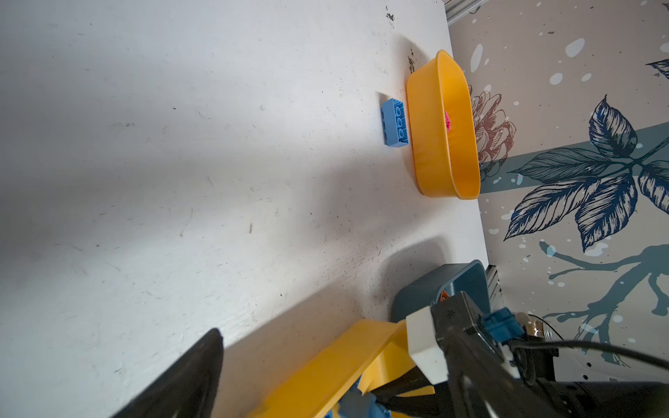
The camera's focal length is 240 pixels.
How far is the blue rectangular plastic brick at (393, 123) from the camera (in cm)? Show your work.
Physical size ≈ 6.8 cm
Opposite edges: (390, 99), (397, 147)
Apparent size = √((397 - 390)² + (147 - 99)²) = 49 px
Depth = focal length × physical size / apparent size = 240 × 6.8 / 49 = 33.3 cm
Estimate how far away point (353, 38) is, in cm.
33.7
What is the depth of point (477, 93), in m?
0.683
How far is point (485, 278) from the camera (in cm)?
42.9
